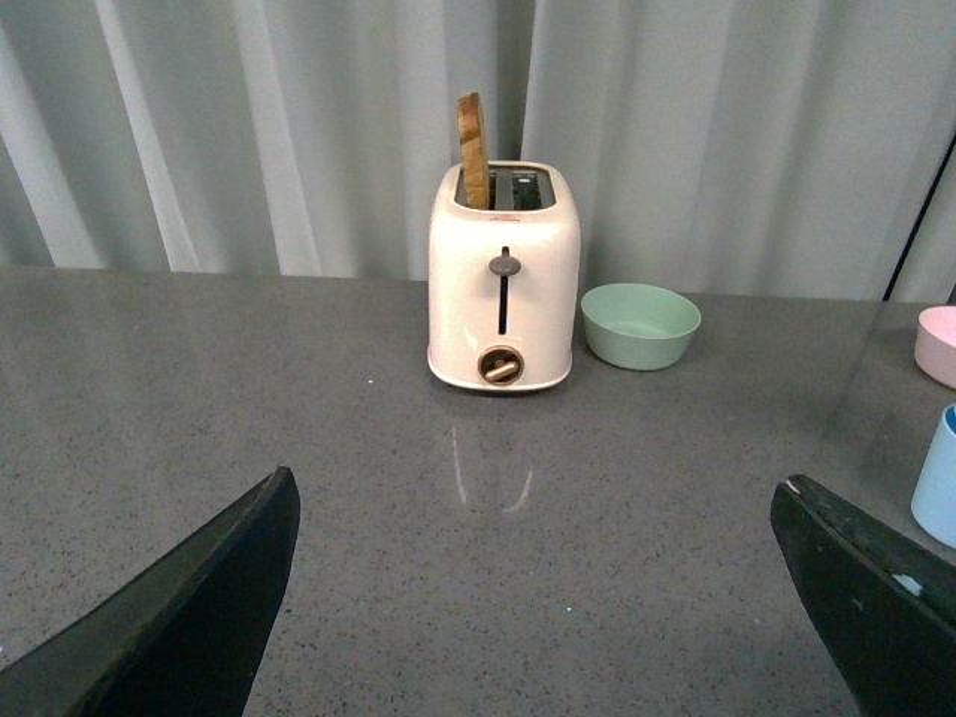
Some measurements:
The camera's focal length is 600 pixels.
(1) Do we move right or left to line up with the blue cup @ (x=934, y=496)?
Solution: Right, that's it.
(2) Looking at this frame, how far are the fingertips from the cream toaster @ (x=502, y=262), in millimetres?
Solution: 367 mm, roughly.
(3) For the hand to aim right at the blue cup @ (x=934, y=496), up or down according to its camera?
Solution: Shift down, then it points at the blue cup @ (x=934, y=496).
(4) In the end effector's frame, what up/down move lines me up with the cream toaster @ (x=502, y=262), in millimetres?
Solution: The up/down move of the end effector in its own frame that lines it up with the cream toaster @ (x=502, y=262) is 89 mm down.
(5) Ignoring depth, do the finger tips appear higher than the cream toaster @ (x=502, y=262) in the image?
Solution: No.
